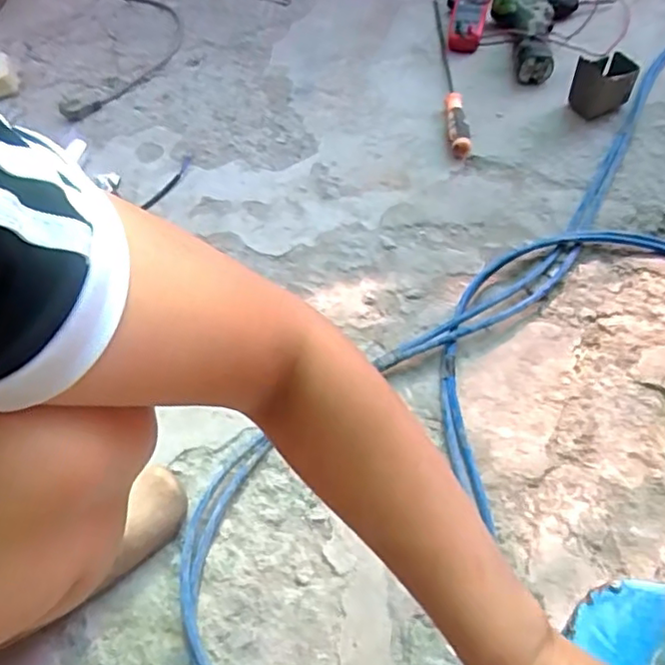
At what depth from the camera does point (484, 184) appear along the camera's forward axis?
817 mm

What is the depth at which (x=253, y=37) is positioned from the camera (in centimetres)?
103.1

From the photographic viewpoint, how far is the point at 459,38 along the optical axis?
3.117ft

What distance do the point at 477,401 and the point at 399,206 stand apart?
29.5 cm

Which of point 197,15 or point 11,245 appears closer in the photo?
point 11,245

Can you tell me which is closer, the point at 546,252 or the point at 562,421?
the point at 562,421

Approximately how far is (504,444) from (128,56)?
877mm

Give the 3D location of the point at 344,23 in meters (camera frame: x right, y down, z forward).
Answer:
(0.021, -0.508, 0.985)

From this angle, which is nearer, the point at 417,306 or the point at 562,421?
the point at 562,421

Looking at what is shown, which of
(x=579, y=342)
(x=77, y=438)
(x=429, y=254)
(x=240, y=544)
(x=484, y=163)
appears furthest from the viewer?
(x=484, y=163)

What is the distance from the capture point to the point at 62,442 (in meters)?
0.224

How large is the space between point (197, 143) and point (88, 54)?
0.362 metres

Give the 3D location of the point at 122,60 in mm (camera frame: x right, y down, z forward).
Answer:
(-356, -461, 1013)

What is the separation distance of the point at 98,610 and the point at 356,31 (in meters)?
0.901

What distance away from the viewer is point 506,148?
2.764ft

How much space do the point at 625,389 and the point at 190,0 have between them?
986 millimetres

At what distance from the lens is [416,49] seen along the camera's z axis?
38.19 inches

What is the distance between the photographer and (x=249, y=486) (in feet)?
2.003

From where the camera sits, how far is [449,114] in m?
0.868

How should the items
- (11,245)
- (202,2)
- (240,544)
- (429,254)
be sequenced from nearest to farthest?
(11,245)
(240,544)
(429,254)
(202,2)

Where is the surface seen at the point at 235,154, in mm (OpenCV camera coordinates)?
(-138, -254, 853)

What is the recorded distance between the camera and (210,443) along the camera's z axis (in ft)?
2.085

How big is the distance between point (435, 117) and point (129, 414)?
758 millimetres
